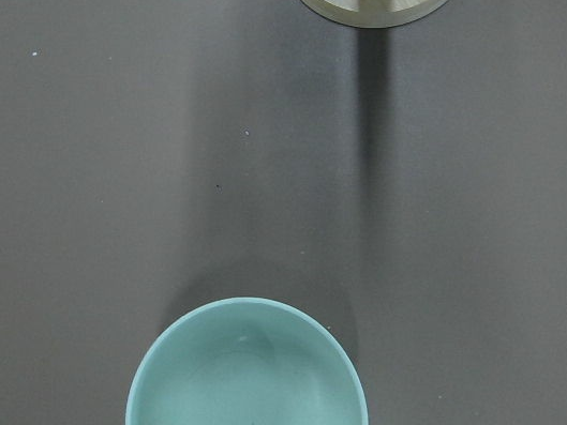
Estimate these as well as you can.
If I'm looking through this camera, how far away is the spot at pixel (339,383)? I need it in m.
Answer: approx. 0.292m
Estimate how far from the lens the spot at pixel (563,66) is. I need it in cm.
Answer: approx. 34.8cm
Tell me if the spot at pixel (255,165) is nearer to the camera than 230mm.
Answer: no
